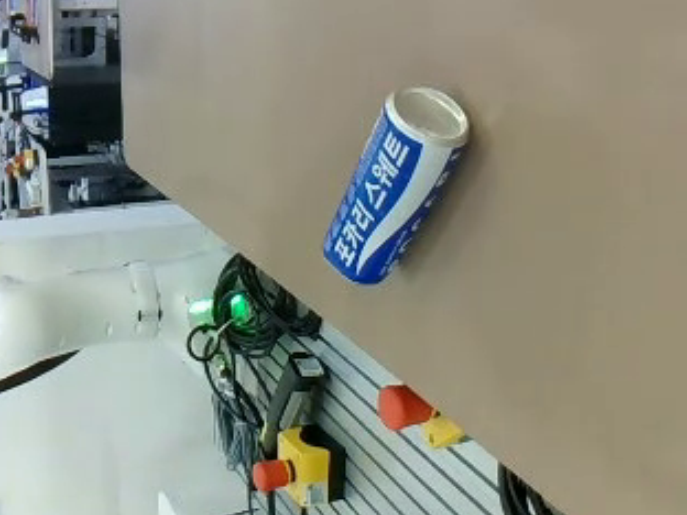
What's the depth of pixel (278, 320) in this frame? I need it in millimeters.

Roughly 1018 mm.

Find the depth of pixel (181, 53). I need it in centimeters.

Roughly 93.9 cm.

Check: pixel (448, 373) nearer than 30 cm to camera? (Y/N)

N.

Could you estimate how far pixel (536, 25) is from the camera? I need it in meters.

Roughly 0.409 m.

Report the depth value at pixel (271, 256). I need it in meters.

Roughly 0.754 m.

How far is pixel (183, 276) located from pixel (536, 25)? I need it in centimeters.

Roughly 80.4 cm.

